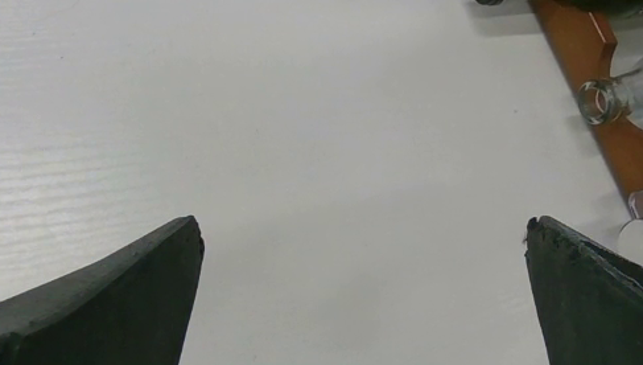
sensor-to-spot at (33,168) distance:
10.4 inches
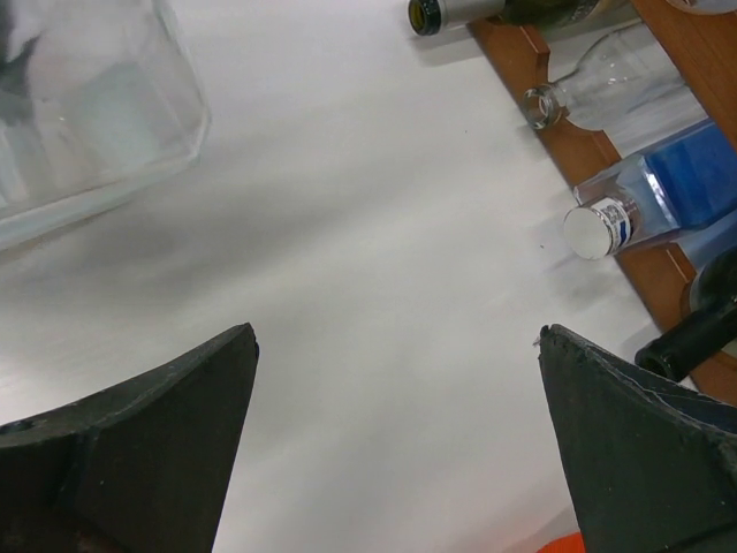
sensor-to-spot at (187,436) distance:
4.1 inches
